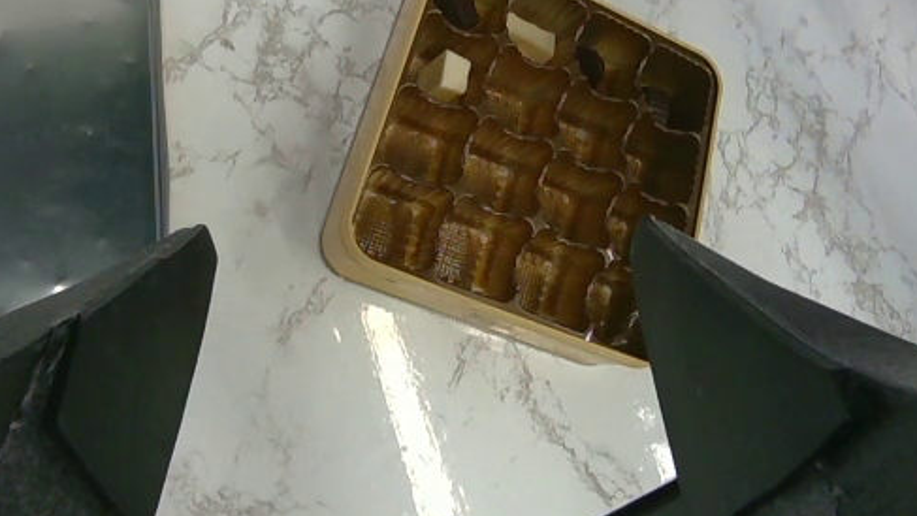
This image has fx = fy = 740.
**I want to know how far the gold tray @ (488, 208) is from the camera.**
From the lens, the gold tray is about 38.7 cm away.

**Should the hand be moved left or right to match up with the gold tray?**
Measured against the claw, the gold tray lies right.

